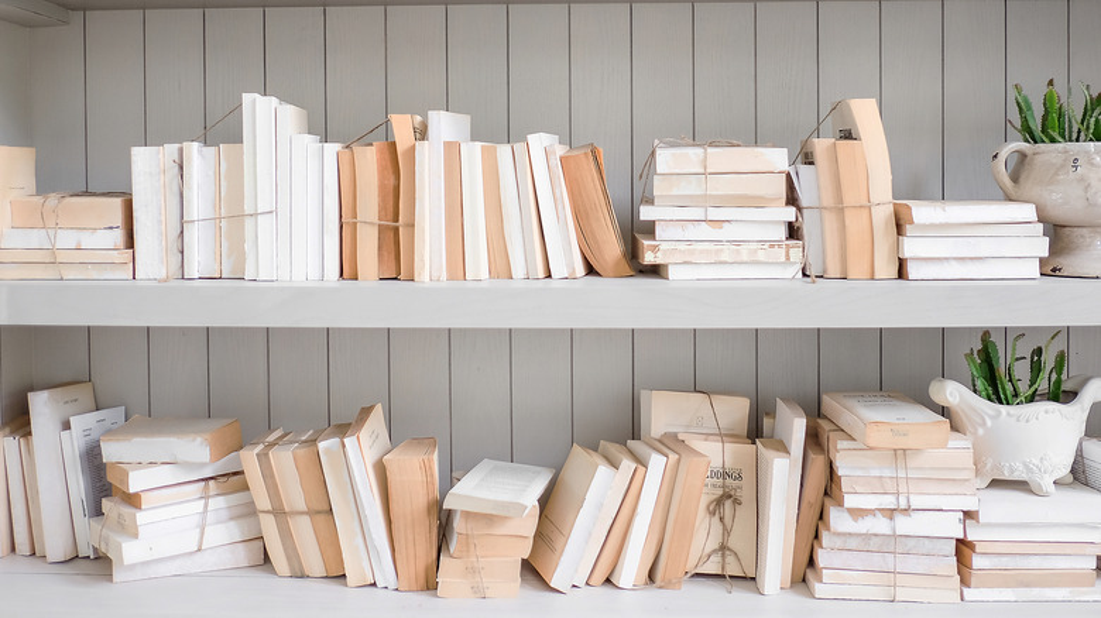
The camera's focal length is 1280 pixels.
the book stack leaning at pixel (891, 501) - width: 19 centimetres.
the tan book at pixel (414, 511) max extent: 19 centimetres.
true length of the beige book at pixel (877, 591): 19 centimetres.
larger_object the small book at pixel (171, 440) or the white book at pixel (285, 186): The white book.
